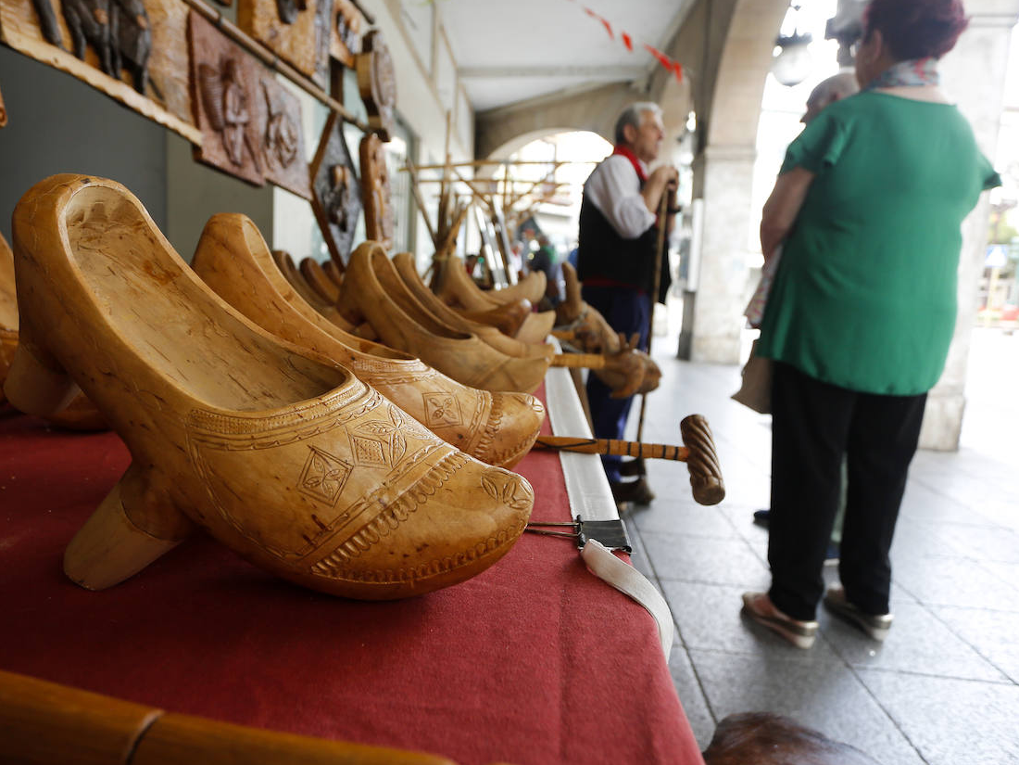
Along the viewing direction, how far away is the dark trousers @ 817,487, in meters? Round it.
Answer:
1.9
What distance separates the woman in green top @ 861,304 from the camera, in meters? Round it.
Answer:
1.7
is the spot at pixel 804,172 nearer to camera compared to the spot at pixel 136,269
Answer:
no
Tell me the distance from the viewpoint to the spot at pixel 267,504. (Unit: meters) Round it.
Answer:
0.7
What's the range from the camera to the spot at pixel 227,325, in meters? Round it.
Answer:
0.9
Determine the distance from the woman in green top @ 861,304 to the dark trousers @ 817,487. (Unit: meters) Round it.
Answer:
0.4
how far between the spot at pixel 136,269 and the spot at pixel 267,504
(Unit: meters) Round it.
Answer:
0.4
